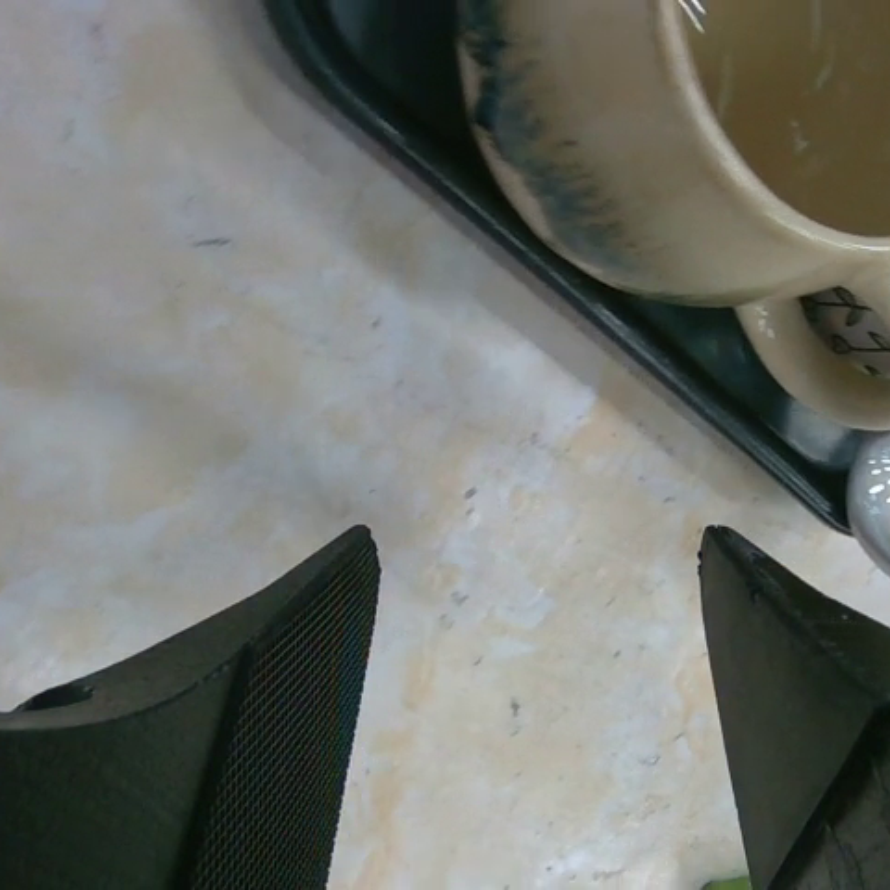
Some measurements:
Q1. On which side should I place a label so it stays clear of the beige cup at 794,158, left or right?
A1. left

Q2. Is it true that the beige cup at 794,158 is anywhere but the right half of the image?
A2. no

